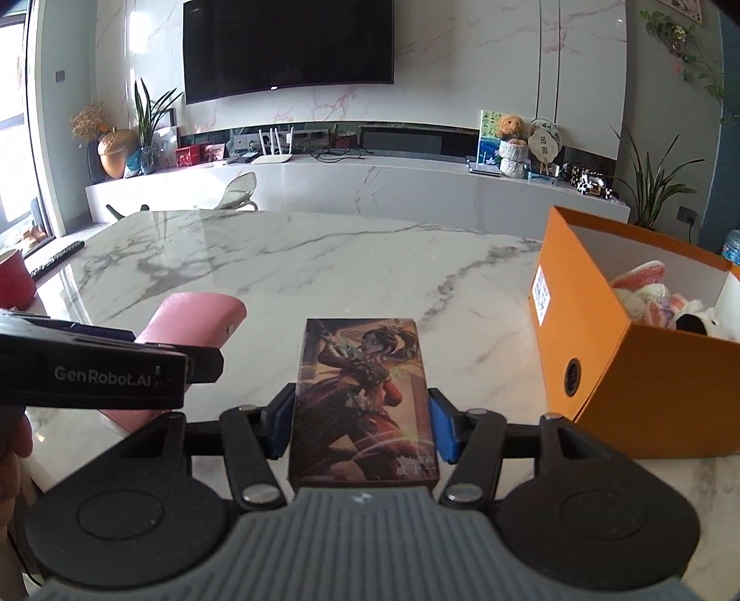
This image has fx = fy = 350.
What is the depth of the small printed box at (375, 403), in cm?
12.4
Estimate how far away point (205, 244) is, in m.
0.492
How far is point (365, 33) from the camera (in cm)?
118.1
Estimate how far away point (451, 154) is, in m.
1.568
